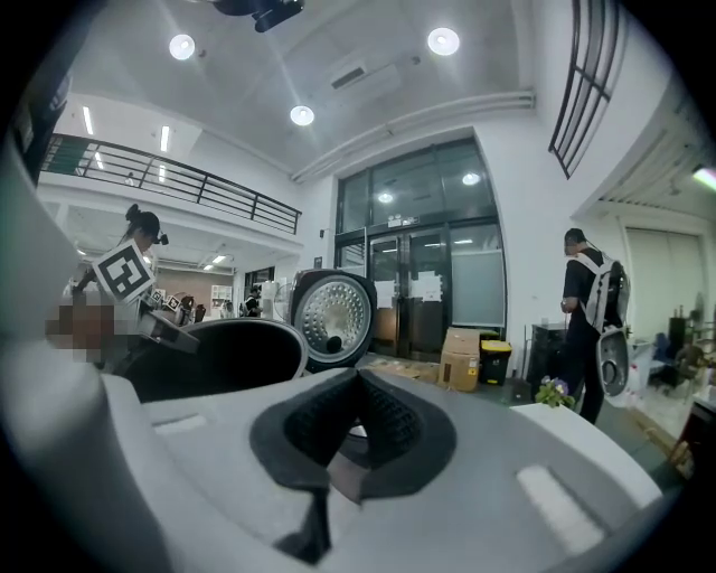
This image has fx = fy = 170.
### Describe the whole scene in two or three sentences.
A wide fisheye view shows a bright indoor space with white walls, a high ceiling with round lights, and an upper level behind a dark railing. An open rice cooker sits just beyond the gripper, with dark-framed glass doors and a cardboard box behind it. One person stands on the right wearing a backpack, and another is on the left near a black-and-white square marker.

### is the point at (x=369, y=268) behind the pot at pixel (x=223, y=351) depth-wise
Yes

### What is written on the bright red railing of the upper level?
The railing is dark, not red, with no visible writing.

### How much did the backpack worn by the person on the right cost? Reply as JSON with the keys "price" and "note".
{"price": null, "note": "The photo doesn't show what the backpack cost."}

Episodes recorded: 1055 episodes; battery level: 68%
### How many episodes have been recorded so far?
So far, 1055 episodes have been recorded.

